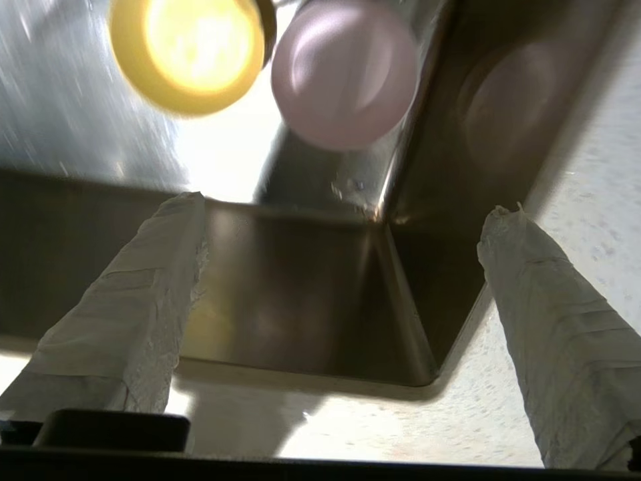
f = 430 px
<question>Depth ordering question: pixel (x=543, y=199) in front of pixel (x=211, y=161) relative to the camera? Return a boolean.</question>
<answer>True</answer>
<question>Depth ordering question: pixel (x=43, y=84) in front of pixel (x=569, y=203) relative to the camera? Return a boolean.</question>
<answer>False</answer>
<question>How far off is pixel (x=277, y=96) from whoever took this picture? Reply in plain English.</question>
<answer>Looking through the camera, pixel (x=277, y=96) is about 38.5cm away.</answer>
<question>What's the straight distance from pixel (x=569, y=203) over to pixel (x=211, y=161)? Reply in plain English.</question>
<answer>The actual distance between pixel (x=569, y=203) and pixel (x=211, y=161) is close to 33.1cm.</answer>
